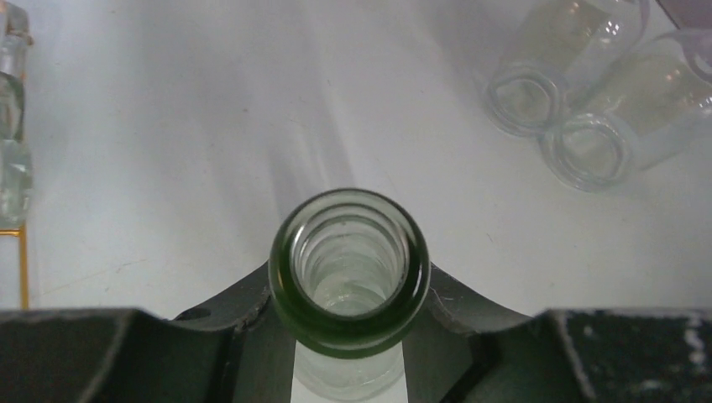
Measure how far the surface at (518, 206) and the surface at (590, 222) are from each other. Answer in m. Number only. Answer: 0.079
Find the depth of the surface at (424, 62). Answer in m. Number only. Answer: 0.451
How far away does the surface at (590, 222) sit from the point where this was shot? Answer in m. Number only. Answer: 0.386
How far does the surface at (518, 206) lie from the point of view of this shot? Answer in m. Number only. Answer: 0.390
How far is the surface at (676, 190) located from the surface at (667, 183)? Answer in m. Number only. Answer: 0.012
